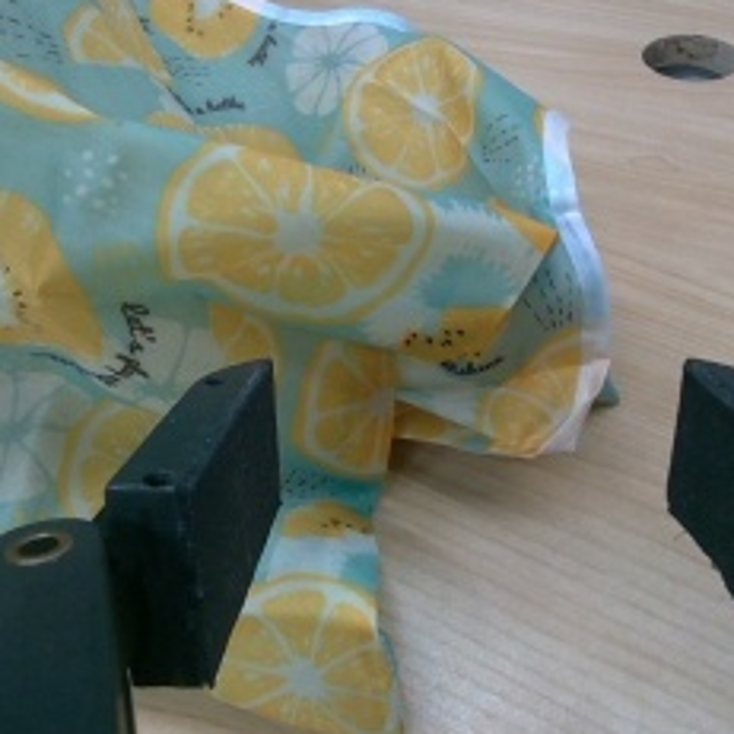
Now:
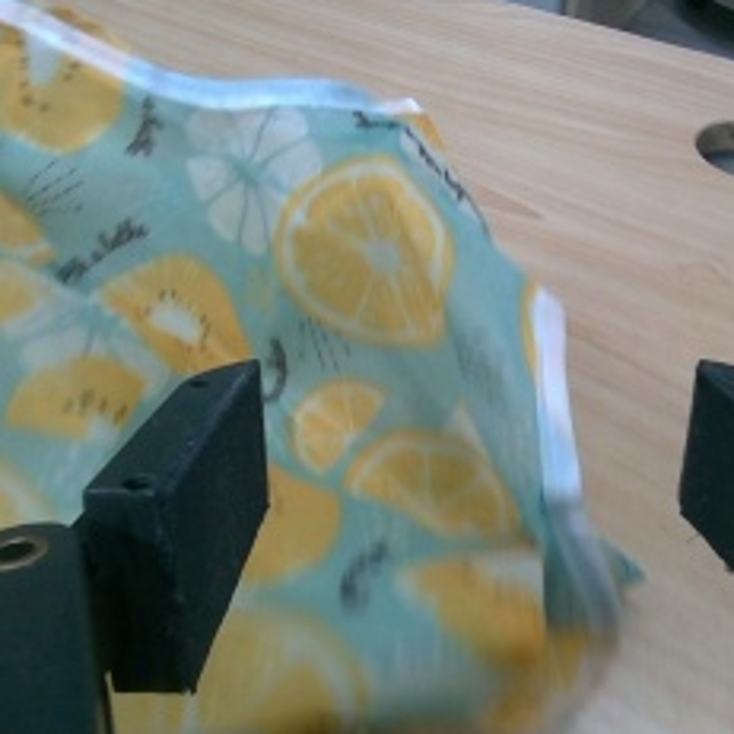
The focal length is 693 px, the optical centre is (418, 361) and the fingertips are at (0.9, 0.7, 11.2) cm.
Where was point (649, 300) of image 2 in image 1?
[603, 190]
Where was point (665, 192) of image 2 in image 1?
[615, 99]
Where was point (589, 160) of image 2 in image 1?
[542, 79]
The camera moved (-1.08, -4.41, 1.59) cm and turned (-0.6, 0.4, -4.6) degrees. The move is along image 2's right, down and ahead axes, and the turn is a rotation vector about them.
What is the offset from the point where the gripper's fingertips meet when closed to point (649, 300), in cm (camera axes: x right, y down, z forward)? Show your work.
Match in image 1: (603, 190)
Lens distortion: small
Corrected for the turn = (603, 190) rotated by (0.6, -0.4, 4.6) degrees = (612, 198)
Disparity in y = 198 - 300 = -102 px
Pixels from centre = 198 - 361 = -163 px
Depth = (focal length × move down - pixels from centre × move ahead) / disparity = (693 × (-4.41) - (-163) × 1.59) / (-102) = (-3056.13 - (-259.17)) / (-102) = -2796.96 / (-102) = 27.4 cm
Right of the camera = (x - centre x) × depth / focal length = (649 - 418) × 27.4 / 693 = 9.1 cm
Down from the camera = (y - centre y) × depth / focal length = (300 - 361) × 27.4 / 693 = -2.4 cm
From the fingertips = (right, down, depth) - fingertips = (9.1, -2.4, 27.4) - (0.9, 0.7, 11.2) = (8.2, -3.1, 16.2) cm
If I closed now, would that point be between the fingertips? no
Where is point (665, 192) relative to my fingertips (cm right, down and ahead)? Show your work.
Match in image 1: (615, 99)
Lens distortion: small
Corrected for the turn = (615, 99) rotated by (0.6, -0.4, 4.6) degrees = (631, 108)
Disparity in y = 108 - 192 = -84 px
Pixels from centre = 108 - 361 = -253 px
Depth = (focal length × move down - pixels from centre × move ahead) / disparity = (693 × (-4.41) - (-253) × 1.59) / (-84) = (-3056.13 - (-402.27)) / (-84) = -2653.86 / (-84) = 31.6 cm
Right of the camera = (x - centre x) × depth / focal length = (665 - 418) × 31.6 / 693 = 11.3 cm
Down from the camera = (y - centre y) × depth / focal length = (192 - 361) × 31.6 / 693 = -7.7 cm
From the fingertips = (right, down, depth) - fingertips = (11.3, -7.7, 31.6) - (0.9, 0.7, 11.2) = (10.4, -8.4, 20.4) cm
If I closed now, would that point be between the fingertips? no
